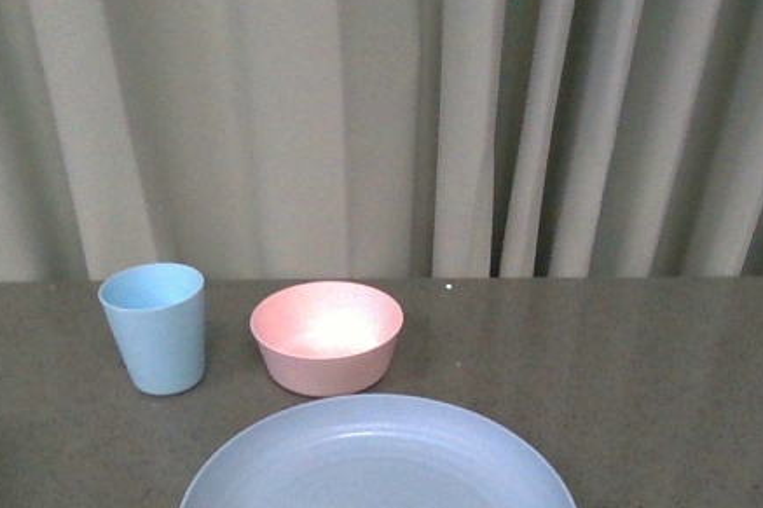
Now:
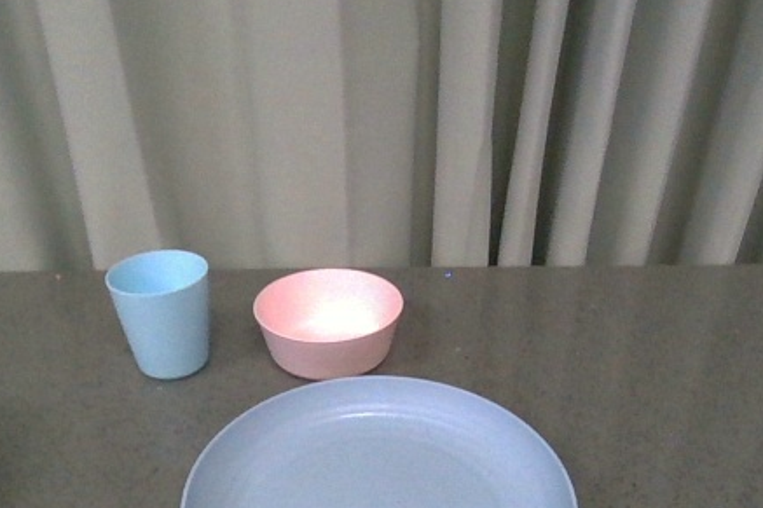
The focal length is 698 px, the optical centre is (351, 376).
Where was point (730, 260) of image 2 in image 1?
[736, 272]
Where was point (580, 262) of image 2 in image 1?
[583, 274]
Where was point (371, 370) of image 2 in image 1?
[370, 387]
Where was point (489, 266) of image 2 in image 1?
[491, 277]
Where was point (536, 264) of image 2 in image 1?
[539, 276]
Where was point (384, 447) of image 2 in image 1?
[384, 468]
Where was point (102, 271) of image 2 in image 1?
[96, 282]
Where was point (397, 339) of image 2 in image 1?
[397, 354]
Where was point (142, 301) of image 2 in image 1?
[135, 316]
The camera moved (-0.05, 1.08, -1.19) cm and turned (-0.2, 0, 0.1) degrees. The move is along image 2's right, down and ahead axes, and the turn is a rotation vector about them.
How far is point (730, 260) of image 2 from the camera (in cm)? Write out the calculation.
Same point in image 1: (736, 272)
Lens distortion: small
With the camera's turn undone = (736, 272) rotated by (0.2, 0, -0.1) degrees = (736, 269)
Shift in y = 269 − 260 = 9 px, too small to triangulate
Estimated depth ≈ 70.5 cm
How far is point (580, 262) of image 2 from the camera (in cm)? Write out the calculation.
Same point in image 1: (583, 274)
Lens distortion: small
With the camera's turn undone = (583, 274) rotated by (0.2, 0, -0.1) degrees = (583, 271)
Shift in y = 271 − 262 = 9 px, too small to triangulate
Estimated depth ≈ 70.2 cm
